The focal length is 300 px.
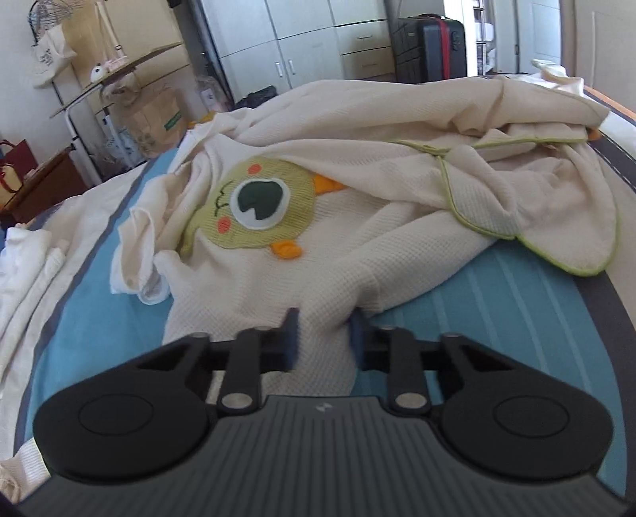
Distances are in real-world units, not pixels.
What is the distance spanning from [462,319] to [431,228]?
0.182ft

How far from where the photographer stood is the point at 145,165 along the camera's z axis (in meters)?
0.49

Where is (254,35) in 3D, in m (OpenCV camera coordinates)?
(-0.368, -1.155, 1.271)

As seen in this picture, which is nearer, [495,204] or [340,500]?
[340,500]

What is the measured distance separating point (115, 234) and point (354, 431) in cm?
41.4

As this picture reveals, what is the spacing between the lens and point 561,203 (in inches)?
6.30

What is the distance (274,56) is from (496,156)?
159.0 centimetres

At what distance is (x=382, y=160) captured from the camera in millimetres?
222

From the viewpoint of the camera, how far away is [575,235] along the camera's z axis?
14.4 centimetres

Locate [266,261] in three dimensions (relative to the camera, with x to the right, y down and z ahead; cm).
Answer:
(-3.8, 0.9, 20.1)

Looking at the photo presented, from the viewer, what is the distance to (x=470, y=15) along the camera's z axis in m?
0.86

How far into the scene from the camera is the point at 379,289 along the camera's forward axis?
0.15 m

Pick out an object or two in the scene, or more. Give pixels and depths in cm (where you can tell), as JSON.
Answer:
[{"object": "suitcase", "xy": [433, 47], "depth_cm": 85.3}, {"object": "cream waffle-knit garment", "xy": [357, 247]}]

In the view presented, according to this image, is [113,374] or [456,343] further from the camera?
[456,343]

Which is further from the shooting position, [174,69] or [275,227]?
[174,69]

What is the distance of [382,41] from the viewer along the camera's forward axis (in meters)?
1.45

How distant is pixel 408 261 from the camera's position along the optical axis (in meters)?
0.15

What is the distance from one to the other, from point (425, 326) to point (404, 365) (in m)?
0.08
